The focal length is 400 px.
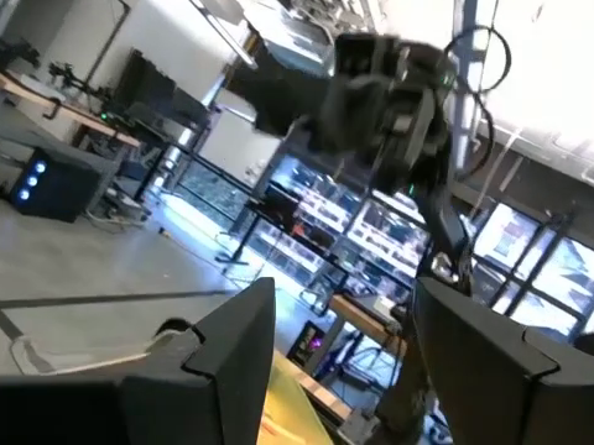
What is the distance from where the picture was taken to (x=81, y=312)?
2320mm

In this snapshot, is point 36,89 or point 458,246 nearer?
point 458,246

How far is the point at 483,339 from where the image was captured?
70 millimetres

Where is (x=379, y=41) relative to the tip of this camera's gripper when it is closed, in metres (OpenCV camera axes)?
(0.060, -0.181, 0.244)

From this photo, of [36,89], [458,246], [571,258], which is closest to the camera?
[458,246]

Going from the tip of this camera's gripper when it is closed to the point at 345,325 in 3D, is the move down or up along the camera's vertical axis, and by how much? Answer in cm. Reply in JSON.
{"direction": "down", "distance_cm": 56.4}

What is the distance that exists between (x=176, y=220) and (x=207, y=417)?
17.620 ft

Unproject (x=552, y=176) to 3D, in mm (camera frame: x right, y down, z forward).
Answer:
(2829, -514, 4331)

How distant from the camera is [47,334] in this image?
198.4 centimetres

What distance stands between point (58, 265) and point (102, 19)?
2641 mm

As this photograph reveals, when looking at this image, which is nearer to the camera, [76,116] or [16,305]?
[16,305]

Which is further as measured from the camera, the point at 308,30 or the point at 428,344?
the point at 308,30

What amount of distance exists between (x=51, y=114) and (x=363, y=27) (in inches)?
106.46

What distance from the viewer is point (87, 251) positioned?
3.106 m

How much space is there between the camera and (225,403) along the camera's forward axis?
0.206 feet

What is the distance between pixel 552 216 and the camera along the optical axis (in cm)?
425.1

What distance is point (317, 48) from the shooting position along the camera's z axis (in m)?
4.651

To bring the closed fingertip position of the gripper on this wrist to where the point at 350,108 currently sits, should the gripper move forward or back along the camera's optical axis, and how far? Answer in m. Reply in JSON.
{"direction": "forward", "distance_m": 0.193}

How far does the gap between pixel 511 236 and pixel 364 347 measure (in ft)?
7.487

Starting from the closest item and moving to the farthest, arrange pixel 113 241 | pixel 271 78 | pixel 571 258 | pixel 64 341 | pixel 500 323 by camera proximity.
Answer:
1. pixel 500 323
2. pixel 271 78
3. pixel 64 341
4. pixel 113 241
5. pixel 571 258

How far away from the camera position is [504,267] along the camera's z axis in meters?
4.235

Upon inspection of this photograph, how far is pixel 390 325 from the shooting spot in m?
2.186

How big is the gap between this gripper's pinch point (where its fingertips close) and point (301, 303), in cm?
467.4

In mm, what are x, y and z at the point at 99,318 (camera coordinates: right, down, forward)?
(-1152, 561, 2356)

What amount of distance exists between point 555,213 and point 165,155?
14.667 feet

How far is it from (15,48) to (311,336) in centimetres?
300.2

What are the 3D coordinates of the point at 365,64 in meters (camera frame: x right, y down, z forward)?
(0.063, -0.144, 0.366)
